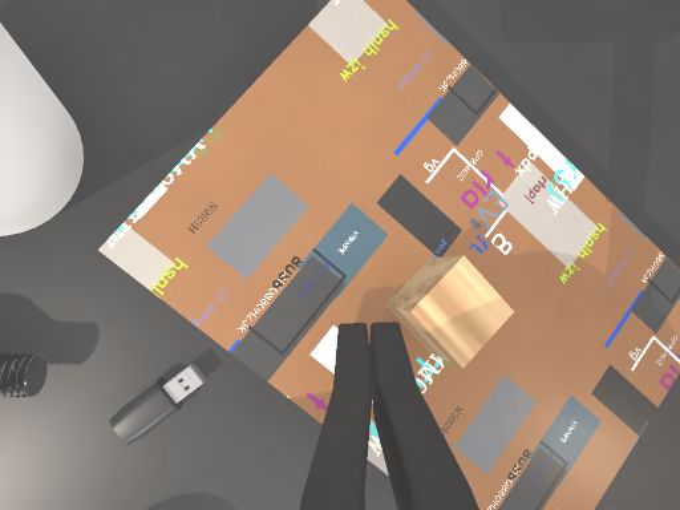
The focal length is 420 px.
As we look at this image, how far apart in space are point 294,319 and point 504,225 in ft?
0.269

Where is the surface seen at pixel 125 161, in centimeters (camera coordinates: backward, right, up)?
(-16.1, -8.2, 3.6)

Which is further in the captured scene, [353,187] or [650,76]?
[650,76]

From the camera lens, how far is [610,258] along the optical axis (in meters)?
0.160

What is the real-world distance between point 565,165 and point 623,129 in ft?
0.256

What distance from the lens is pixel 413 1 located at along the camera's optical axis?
0.611 ft

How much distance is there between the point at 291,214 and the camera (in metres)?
0.137

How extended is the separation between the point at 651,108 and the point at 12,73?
259 millimetres

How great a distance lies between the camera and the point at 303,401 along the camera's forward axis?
13.6cm

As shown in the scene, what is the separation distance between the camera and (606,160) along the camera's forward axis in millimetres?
203

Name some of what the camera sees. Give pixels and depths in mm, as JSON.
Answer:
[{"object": "block", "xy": [450, 308], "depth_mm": 122}, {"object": "book", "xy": [391, 195], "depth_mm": 144}, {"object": "plug", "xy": [154, 405], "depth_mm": 150}]

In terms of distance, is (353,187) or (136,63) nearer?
(353,187)

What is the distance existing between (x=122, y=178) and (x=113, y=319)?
54mm

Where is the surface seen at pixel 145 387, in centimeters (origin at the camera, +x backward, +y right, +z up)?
(-16.0, -7.4, -5.0)

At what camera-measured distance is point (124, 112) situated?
0.161m

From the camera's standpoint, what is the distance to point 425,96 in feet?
0.483

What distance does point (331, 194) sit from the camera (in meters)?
0.140
